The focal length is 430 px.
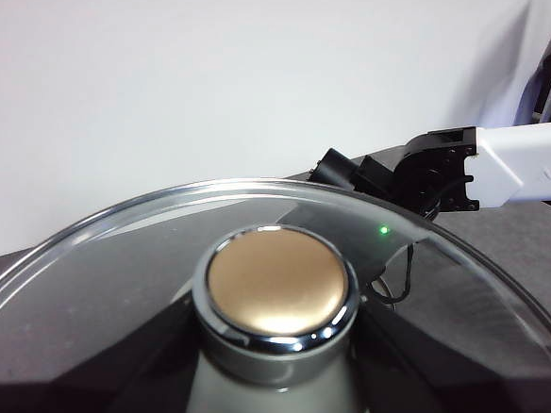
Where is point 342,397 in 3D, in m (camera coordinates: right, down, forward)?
(0.017, 0.049, 0.110)

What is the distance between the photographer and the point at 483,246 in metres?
0.836

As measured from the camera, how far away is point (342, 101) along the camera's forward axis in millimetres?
1057

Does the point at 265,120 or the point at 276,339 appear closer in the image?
the point at 276,339

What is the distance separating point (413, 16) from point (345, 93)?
0.786 feet

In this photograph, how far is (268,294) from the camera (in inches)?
3.89

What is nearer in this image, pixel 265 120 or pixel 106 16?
pixel 106 16

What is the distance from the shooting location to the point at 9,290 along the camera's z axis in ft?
0.558

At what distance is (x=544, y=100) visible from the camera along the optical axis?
1486 millimetres

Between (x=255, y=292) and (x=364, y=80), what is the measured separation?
1.041m

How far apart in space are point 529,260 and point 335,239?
2.423 feet

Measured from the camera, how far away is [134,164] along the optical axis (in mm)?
836

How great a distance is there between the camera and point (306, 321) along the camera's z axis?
0.306 feet

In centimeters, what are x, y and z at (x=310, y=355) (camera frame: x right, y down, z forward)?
(0.8, 3.2, 9.1)

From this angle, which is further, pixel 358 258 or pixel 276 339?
pixel 358 258

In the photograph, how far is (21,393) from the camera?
0.056 meters

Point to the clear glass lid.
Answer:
(108, 260)

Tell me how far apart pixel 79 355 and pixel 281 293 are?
0.382 feet
